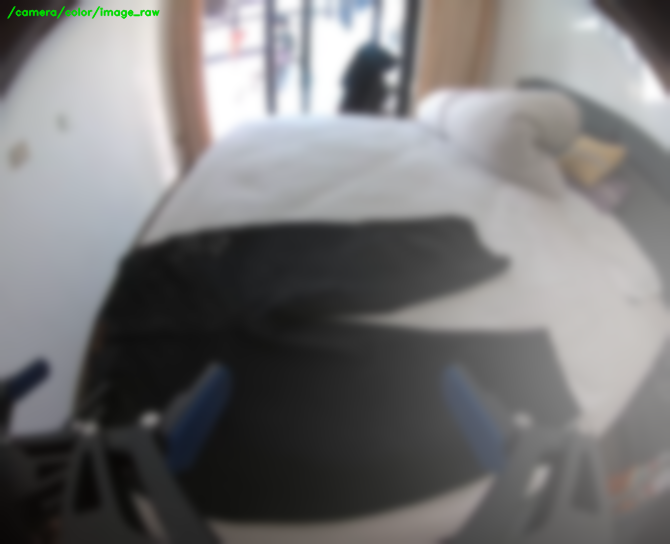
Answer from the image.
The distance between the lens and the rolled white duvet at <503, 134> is 74.7 centimeters.
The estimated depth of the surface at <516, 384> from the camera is 35.4 centimeters.
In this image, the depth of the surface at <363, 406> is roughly 35.7 centimeters.
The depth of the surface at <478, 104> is 79.1 centimeters.
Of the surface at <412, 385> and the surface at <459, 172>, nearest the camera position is the surface at <412, 385>.
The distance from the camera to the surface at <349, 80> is 218.3 centimeters.
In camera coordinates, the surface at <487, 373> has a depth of 37.3 centimeters.
